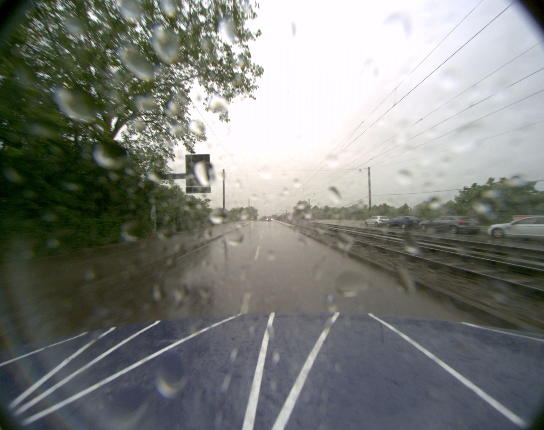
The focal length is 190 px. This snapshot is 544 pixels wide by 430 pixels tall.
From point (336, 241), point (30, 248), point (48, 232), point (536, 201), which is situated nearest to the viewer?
point (30, 248)

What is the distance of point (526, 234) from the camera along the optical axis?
1095cm

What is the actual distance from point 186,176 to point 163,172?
8492 millimetres

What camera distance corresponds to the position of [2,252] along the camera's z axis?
19.3 ft

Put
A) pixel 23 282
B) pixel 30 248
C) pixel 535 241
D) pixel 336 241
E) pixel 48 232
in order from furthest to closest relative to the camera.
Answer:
pixel 535 241 > pixel 336 241 > pixel 48 232 > pixel 30 248 > pixel 23 282

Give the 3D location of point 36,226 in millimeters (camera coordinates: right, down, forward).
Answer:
(-8482, 337, 6840)

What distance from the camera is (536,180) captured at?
2204 centimetres

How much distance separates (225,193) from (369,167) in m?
30.8

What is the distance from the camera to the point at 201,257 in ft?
27.1

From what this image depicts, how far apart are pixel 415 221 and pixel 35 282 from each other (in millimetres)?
26298

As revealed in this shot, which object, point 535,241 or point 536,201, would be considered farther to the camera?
point 536,201

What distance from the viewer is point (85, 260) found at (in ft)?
23.3

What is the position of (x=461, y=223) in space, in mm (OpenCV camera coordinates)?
(14731, 530, 14901)

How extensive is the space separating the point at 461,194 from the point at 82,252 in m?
39.0

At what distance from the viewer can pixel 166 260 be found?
718 cm

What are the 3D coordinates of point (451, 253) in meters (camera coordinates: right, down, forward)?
(6.24, 1.25, 6.66)

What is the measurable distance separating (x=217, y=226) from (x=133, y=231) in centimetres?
1630

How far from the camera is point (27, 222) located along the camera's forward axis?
288 inches

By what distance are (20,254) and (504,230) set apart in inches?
923

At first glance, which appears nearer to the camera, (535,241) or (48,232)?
(48,232)

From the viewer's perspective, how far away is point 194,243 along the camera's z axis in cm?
1153

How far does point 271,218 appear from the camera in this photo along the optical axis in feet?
200
